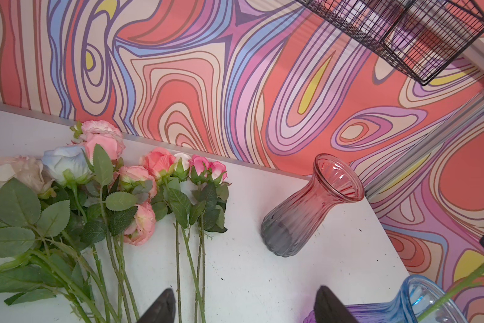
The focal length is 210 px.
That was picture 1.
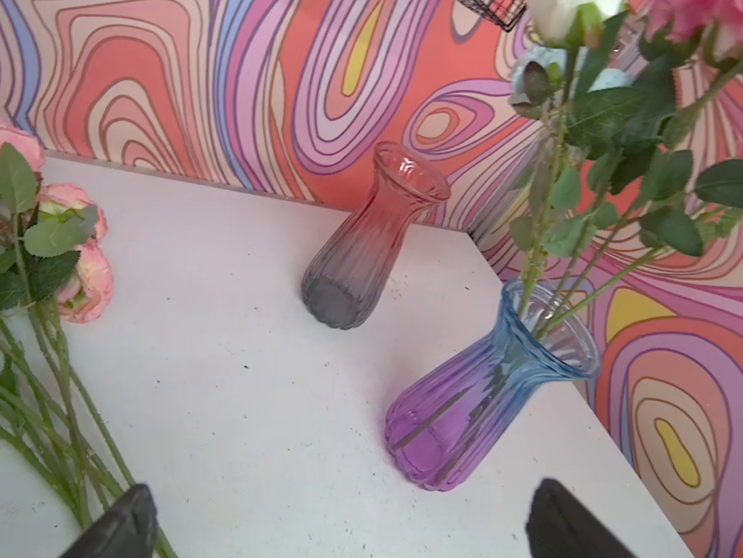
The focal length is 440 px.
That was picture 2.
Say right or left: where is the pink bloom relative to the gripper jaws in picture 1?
left
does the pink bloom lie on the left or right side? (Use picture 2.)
left
